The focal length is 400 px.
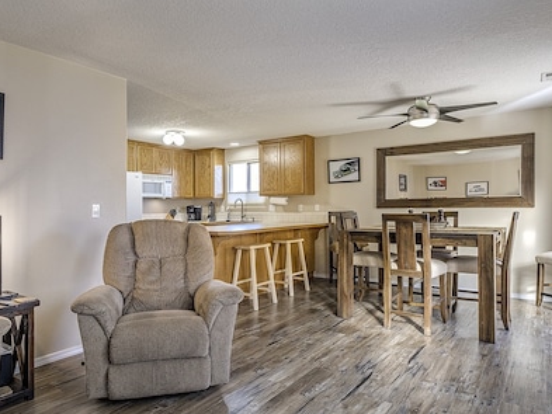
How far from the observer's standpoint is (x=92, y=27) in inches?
94.7

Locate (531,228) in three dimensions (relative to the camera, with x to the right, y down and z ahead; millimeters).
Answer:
(2976, 250, 5099)

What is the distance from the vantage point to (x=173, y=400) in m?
2.27

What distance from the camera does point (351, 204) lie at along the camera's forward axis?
624 centimetres

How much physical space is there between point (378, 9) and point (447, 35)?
70 centimetres

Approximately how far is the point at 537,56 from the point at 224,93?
257 centimetres

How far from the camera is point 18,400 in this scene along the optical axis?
7.10 ft

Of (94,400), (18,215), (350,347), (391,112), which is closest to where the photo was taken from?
(94,400)

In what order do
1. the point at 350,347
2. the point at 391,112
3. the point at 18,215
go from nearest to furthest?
the point at 18,215, the point at 350,347, the point at 391,112

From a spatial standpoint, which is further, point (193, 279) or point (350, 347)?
point (350, 347)

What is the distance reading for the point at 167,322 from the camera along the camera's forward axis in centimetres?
228

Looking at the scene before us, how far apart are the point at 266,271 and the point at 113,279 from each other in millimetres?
2911

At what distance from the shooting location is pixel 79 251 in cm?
305

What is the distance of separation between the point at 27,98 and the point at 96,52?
1.95ft

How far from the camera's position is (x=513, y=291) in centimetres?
522

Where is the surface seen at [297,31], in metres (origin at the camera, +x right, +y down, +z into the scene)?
(0.12, -1.13, 2.63)

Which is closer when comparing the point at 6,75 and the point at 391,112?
the point at 6,75

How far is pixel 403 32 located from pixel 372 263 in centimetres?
231

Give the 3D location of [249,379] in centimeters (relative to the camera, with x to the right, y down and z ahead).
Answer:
(-19, 113, 262)

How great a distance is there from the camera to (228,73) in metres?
3.36

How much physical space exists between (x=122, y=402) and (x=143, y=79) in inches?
100

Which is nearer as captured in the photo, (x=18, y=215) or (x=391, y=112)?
(x=18, y=215)

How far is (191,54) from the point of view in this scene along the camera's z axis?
2901mm
